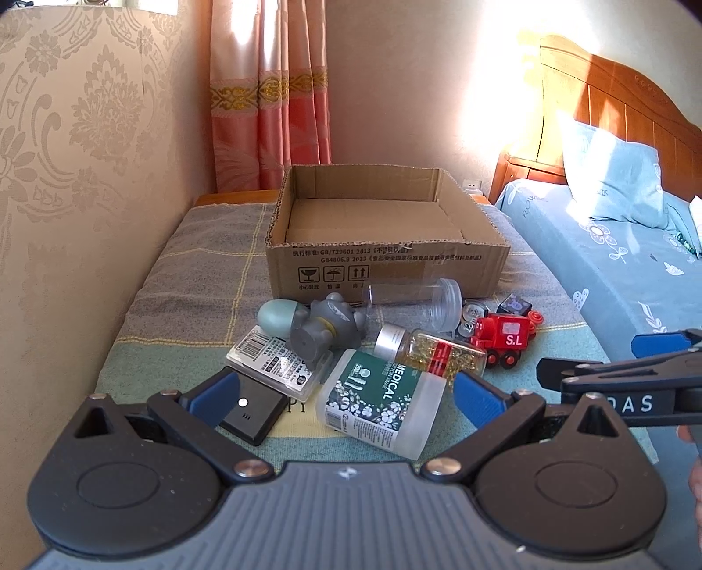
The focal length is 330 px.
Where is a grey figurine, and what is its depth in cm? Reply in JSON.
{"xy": [330, 323], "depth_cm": 27.5}
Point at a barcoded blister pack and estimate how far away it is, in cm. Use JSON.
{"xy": [264, 357], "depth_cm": 28.2}
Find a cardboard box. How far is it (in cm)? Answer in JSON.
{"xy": [345, 224], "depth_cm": 45.6}
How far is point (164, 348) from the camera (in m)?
0.291
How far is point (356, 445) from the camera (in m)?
0.233
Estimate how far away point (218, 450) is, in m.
0.064
